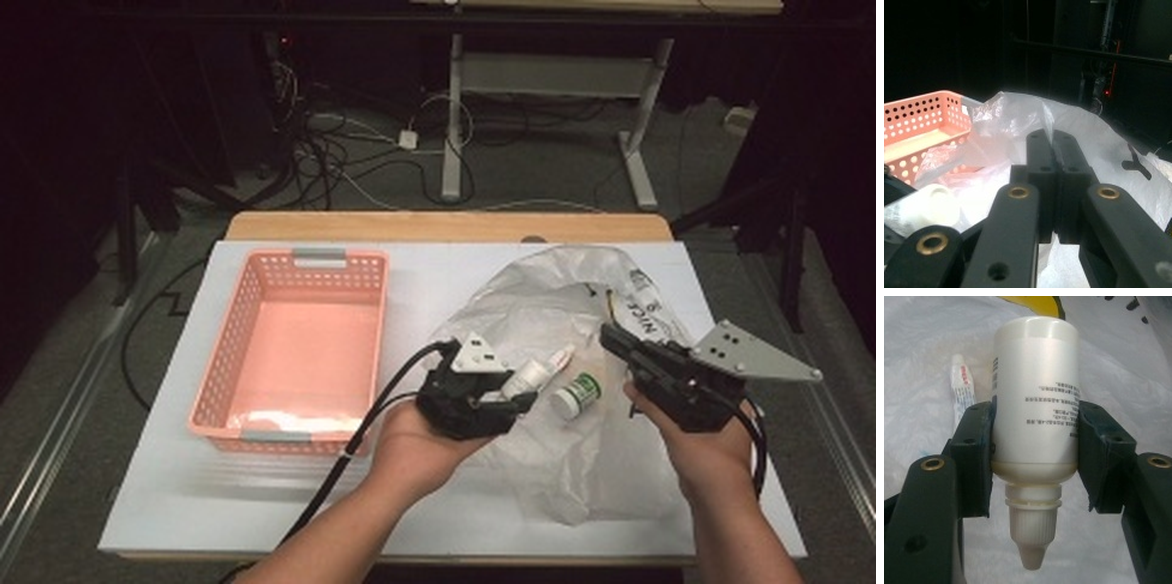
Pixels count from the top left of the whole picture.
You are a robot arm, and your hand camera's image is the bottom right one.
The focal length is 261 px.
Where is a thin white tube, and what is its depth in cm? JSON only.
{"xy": [962, 386], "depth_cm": 24.8}
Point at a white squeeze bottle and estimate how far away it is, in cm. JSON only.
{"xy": [1037, 397], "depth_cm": 8.8}
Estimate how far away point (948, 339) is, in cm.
27.6
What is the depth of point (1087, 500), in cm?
21.1
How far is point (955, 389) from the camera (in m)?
0.246
